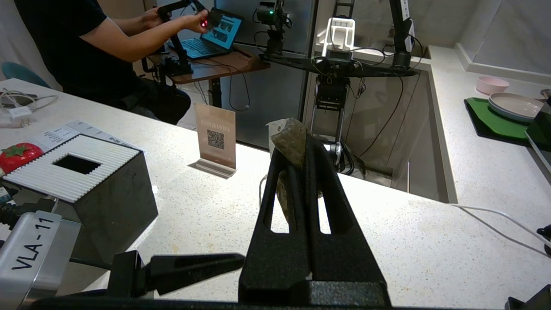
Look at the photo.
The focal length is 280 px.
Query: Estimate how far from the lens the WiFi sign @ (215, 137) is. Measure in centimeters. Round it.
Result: It's about 62 cm away.
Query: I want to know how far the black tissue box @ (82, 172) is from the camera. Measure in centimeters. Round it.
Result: About 40 cm.
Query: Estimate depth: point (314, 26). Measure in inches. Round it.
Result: Point (314, 26) sits about 64 in away.
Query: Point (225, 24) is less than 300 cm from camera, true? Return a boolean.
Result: True
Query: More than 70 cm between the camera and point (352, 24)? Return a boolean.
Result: True
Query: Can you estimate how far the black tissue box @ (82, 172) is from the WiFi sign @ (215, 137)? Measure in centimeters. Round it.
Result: It comes to 27 cm.
